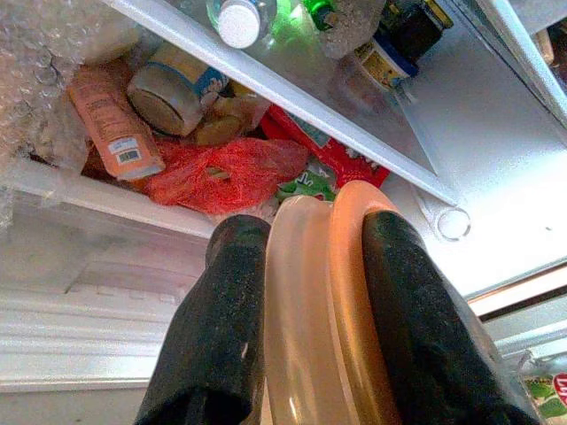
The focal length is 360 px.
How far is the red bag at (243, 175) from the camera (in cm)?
42.2
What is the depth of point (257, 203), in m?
0.432
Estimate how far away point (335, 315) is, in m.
0.070
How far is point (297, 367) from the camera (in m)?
0.067
